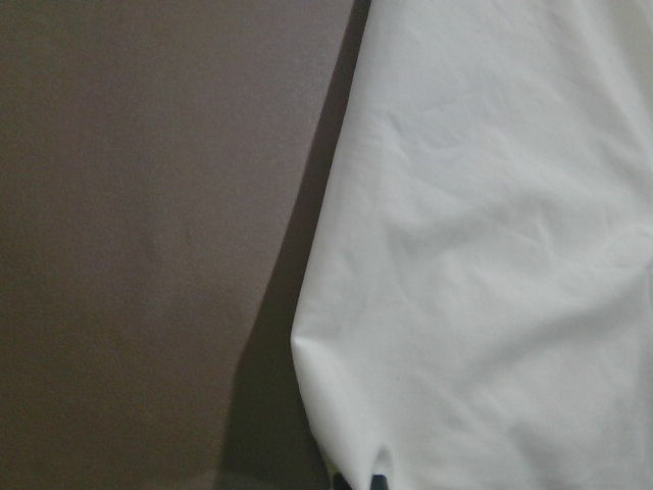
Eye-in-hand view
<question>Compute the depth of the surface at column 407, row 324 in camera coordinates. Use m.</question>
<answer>0.184 meters</answer>
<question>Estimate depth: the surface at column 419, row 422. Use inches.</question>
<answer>7.1 inches</answer>
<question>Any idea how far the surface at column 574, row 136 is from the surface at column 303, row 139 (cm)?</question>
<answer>16.5 centimeters</answer>
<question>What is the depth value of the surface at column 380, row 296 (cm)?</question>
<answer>17.9 centimeters</answer>
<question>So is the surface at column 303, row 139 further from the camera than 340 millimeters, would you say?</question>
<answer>nope</answer>
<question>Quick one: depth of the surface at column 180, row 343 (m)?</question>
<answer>0.154 meters</answer>
